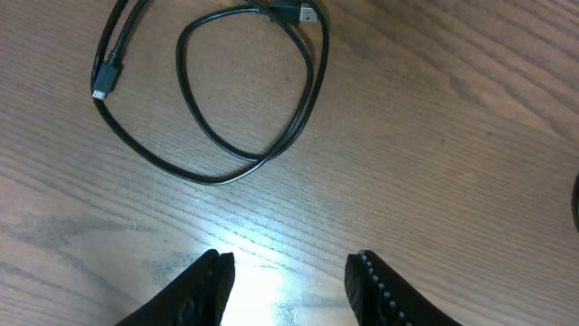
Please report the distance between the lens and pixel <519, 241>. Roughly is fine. Roughly 25 centimetres.
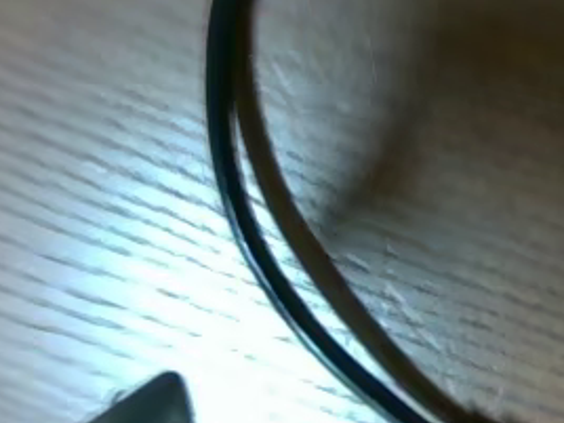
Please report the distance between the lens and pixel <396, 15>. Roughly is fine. Roughly 11 centimetres.
